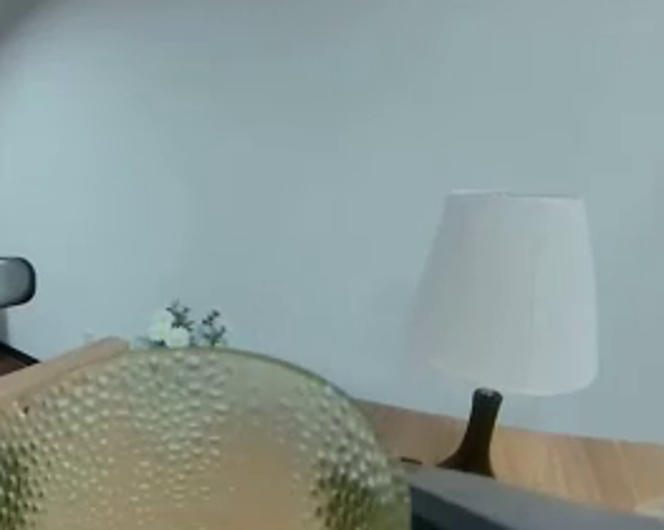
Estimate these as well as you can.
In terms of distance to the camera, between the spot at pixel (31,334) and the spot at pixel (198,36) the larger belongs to the spot at pixel (31,334).
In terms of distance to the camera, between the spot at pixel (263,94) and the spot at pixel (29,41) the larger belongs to the spot at pixel (29,41).
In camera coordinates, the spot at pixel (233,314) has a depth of 123.5 cm.
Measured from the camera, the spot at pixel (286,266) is 114.8 cm away.
